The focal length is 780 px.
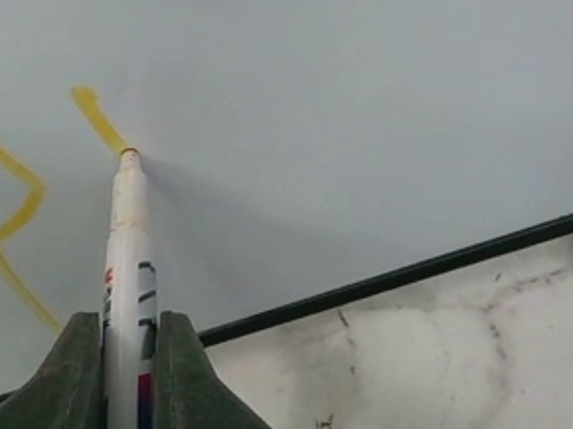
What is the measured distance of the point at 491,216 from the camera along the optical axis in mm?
202

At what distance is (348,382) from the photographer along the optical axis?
9.09 inches

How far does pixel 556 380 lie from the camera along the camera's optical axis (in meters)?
0.22

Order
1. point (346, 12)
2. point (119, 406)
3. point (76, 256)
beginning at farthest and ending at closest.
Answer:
point (76, 256), point (346, 12), point (119, 406)

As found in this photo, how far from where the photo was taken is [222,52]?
16.7 centimetres

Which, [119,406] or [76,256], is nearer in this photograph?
[119,406]

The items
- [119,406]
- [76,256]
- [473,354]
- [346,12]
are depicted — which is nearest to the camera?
[119,406]

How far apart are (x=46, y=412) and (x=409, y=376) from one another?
152 mm

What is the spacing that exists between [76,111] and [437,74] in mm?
80

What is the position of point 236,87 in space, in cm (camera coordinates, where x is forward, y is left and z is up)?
(17.2, 1.1, 2.8)

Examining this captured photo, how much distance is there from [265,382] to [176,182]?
0.08m

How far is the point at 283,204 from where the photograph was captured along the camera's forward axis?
0.19 meters

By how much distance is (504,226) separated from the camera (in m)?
0.20

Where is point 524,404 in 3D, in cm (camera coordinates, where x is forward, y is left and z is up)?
(22.4, -6.5, -5.3)

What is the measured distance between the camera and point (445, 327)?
0.23 m

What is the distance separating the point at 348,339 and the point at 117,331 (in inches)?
4.36

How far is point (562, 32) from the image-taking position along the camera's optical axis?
175 mm

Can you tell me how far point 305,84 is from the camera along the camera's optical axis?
17.4cm

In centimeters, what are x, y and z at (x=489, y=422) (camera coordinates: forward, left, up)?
(22.5, -5.6, -5.8)

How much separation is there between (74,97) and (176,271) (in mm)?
55

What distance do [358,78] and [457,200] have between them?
0.143ft
